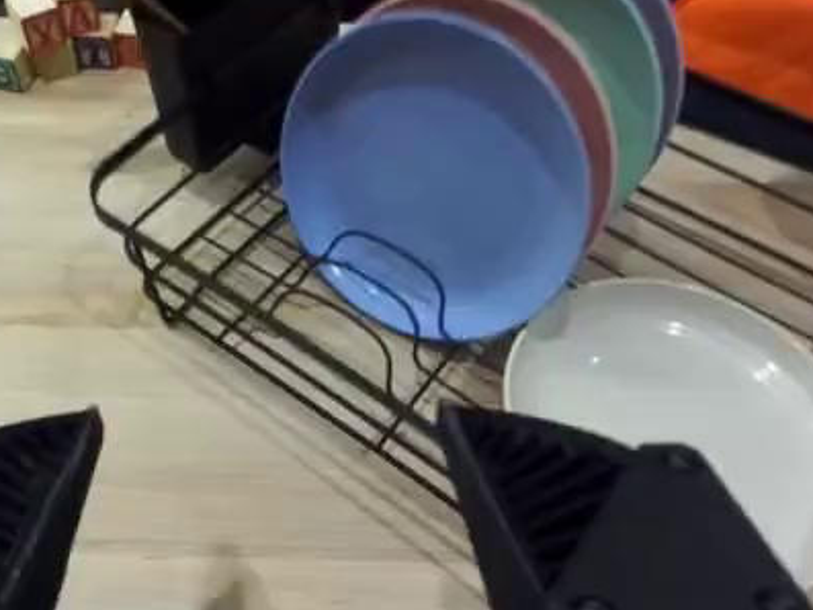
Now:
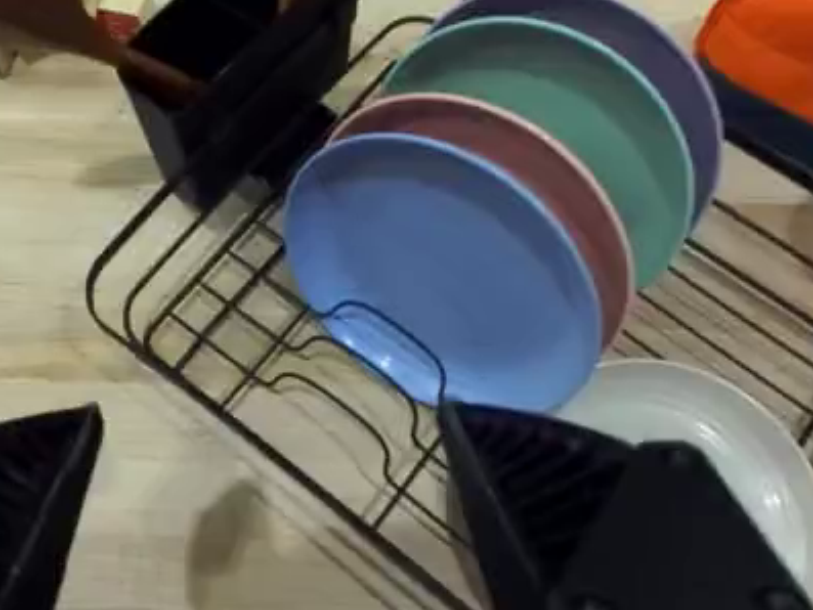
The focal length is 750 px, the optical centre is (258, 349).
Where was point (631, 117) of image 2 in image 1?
[594, 28]
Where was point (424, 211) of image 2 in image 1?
[412, 119]
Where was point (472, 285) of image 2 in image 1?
[462, 191]
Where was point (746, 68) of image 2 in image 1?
[699, 62]
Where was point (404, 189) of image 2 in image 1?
[392, 100]
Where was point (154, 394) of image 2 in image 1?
[153, 339]
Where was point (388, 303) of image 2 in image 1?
[383, 236]
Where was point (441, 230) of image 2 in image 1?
[429, 135]
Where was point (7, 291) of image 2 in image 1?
[14, 253]
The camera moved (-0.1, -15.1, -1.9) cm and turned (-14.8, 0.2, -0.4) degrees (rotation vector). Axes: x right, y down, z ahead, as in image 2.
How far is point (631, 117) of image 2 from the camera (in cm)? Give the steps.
In image 1: (594, 28)
Lens distortion: small
Without the rotation = (594, 28) rotated by (14.8, -0.2, 0.4) degrees = (649, -232)
Disparity in y = -232 - 117 = -349 px
Pixels from centre = -232 - 349 = -581 px
Depth = (focal length · move down - pixels from centre · move ahead) / disparity = (750 · (-15.1) - (-581) · (-1.9)) / (-349) = (-11325 - 1103.9) / (-349) = -12428.9 / (-349) = 35.6 cm
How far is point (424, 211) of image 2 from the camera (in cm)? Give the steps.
In image 1: (412, 119)
Lens distortion: small
Without the rotation = (412, 119) rotated by (14.8, -0.2, 0.4) degrees = (431, -115)
Disparity in y = -115 - 211 = -326 px
Pixels from centre = -115 - 349 = -464 px
Depth = (focal length · move down - pixels from centre · move ahead) / disparity = (750 · (-15.1) - (-464) · (-1.9)) / (-326) = (-11325 - 881.6) / (-326) = -12206.6 / (-326) = 37.4 cm
